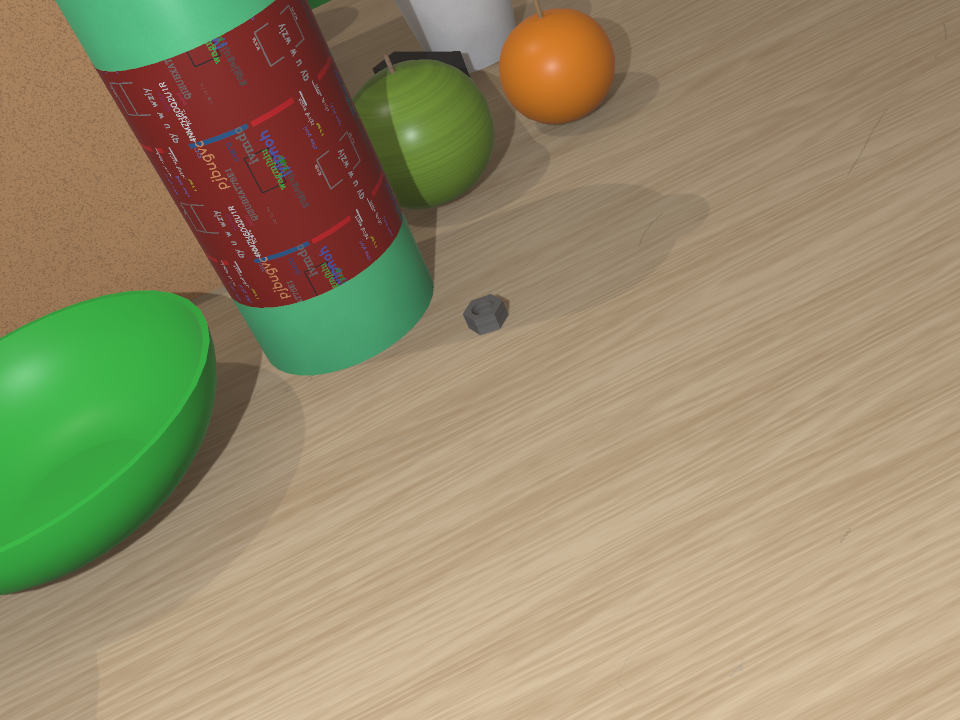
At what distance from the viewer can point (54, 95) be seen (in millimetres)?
519

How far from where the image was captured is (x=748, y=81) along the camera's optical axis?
56.8 centimetres

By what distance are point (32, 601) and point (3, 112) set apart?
233 mm

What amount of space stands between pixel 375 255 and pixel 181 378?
10.8 cm

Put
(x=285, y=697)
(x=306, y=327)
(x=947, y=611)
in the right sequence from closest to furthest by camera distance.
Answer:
1. (x=947, y=611)
2. (x=285, y=697)
3. (x=306, y=327)

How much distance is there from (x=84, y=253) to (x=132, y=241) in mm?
25

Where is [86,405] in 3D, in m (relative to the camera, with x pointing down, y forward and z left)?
(0.022, 0.518, 0.187)

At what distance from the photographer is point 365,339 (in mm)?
484

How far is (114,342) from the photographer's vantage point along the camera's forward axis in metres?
0.518

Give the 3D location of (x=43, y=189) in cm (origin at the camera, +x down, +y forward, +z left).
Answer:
(-8.5, 54.2, 21.7)

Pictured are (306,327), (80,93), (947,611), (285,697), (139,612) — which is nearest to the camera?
(947,611)

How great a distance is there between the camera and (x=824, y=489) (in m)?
0.346

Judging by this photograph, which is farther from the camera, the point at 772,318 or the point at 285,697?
the point at 772,318

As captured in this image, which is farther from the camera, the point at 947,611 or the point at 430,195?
the point at 430,195

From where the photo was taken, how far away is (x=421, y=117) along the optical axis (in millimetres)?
528

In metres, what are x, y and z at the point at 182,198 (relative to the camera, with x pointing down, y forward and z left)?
(-0.067, 0.449, 0.123)

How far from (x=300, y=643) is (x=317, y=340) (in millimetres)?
152

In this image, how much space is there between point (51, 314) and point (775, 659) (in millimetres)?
371

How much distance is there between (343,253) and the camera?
18.16 inches

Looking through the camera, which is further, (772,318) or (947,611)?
(772,318)

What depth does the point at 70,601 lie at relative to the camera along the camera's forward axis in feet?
1.411

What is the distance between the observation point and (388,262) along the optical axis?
1.572 feet

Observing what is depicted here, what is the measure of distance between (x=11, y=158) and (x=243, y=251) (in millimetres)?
159
